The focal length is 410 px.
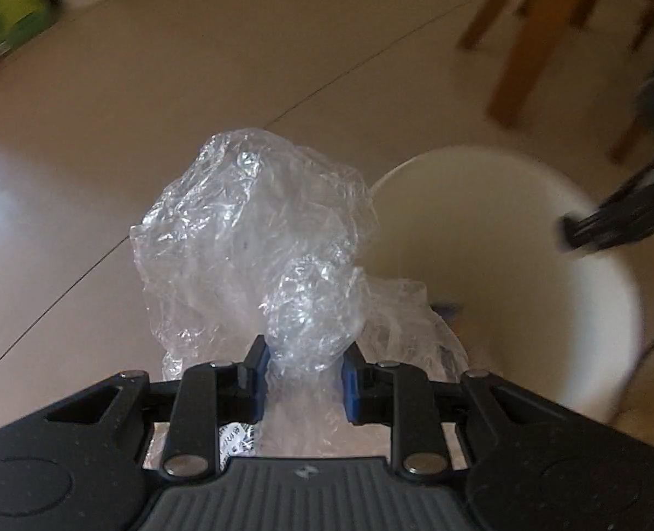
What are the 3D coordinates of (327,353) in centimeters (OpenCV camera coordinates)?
(0.0, 3.0, 13.5)

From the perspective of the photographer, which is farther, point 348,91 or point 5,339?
point 348,91

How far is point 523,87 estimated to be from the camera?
1.783 feet

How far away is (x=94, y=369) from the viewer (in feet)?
1.56

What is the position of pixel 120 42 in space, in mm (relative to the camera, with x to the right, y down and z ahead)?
(-482, -530, 769)

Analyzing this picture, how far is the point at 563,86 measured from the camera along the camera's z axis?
74.2 cm

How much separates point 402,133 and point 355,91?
125mm

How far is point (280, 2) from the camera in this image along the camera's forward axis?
82.5cm

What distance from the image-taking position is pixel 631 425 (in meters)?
0.42

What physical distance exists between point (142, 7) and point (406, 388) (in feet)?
3.77

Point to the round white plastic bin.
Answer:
(601, 276)

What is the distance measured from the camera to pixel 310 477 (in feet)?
0.20

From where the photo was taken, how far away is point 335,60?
72.4 centimetres

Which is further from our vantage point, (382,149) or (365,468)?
(382,149)

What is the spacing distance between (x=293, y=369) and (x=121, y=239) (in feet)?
1.70

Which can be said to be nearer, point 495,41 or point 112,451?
point 112,451

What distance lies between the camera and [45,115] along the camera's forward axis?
0.67 metres

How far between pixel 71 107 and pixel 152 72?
0.19 metres

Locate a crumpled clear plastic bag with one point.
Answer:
[251,254]
